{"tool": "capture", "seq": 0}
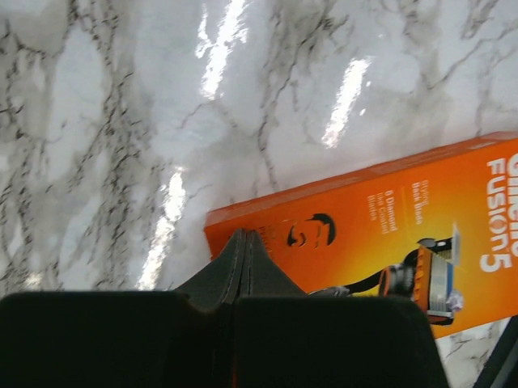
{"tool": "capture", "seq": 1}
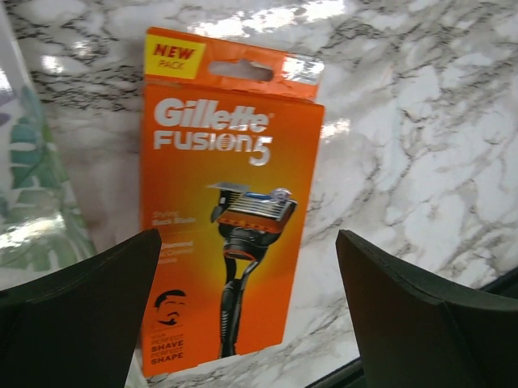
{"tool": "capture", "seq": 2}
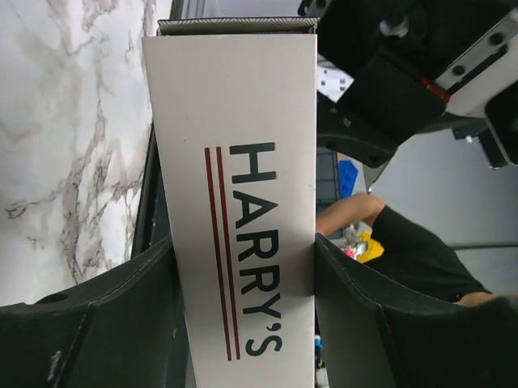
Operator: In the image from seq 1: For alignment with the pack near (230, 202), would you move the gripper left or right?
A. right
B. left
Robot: B
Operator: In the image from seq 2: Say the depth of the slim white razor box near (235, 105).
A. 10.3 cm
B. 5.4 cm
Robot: A
